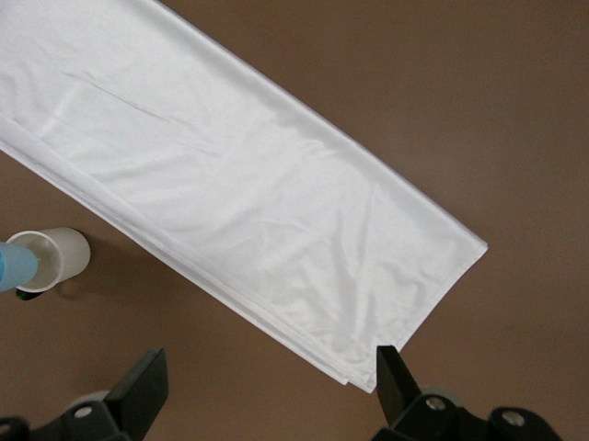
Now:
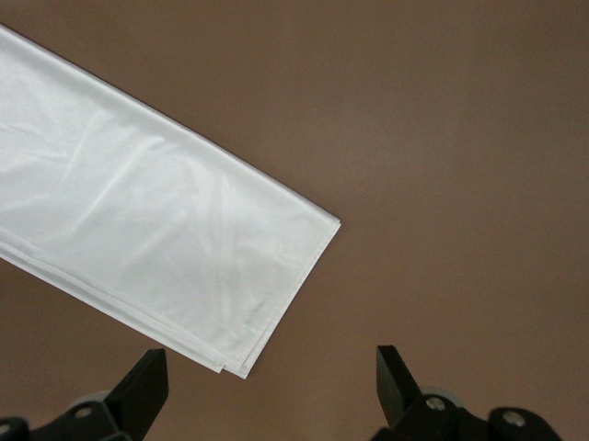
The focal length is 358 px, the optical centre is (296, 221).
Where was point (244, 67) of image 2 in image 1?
[412, 83]
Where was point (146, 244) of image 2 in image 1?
[289, 248]
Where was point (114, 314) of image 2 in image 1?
[246, 315]
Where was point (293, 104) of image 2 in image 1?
[455, 125]
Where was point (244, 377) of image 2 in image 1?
[369, 391]
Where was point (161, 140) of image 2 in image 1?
[320, 145]
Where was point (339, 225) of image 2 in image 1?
[486, 248]
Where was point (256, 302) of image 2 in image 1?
[391, 317]
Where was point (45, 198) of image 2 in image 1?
[193, 191]
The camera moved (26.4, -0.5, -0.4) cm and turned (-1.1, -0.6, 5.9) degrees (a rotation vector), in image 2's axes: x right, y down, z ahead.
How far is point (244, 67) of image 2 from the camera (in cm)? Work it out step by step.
In image 1: (412, 83)
Lens distortion: small
With the camera's turn undone = (412, 83) rotated by (1.1, 0.6, -5.9) degrees = (402, 63)
Shift in x = 402 - 244 = 158 px
Pixels from centre = 402 - 296 = 106 px
Depth = (focal length · move right - pixels from centre · move ahead) / shift = (358 · 26.4 - 106 · (-0.4)) / 158 = (9451.2 - (-42.4)) / 158 = 9493.6 / 158 = 60.1 cm
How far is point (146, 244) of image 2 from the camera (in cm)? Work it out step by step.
In image 1: (289, 248)
Lens distortion: small
With the camera's turn undone = (289, 248) rotated by (1.1, 0.6, -5.9) degrees = (295, 241)
Shift in x = 295 - 146 = 149 px
Pixels from centre = 295 - 296 = -1 px
Depth = (focal length · move right - pixels from centre · move ahead) / shift = (358 · 26.4 - (-1) · (-0.4)) / 149 = (9451.2 - 0.4) / 149 = 9450.8 / 149 = 63.4 cm
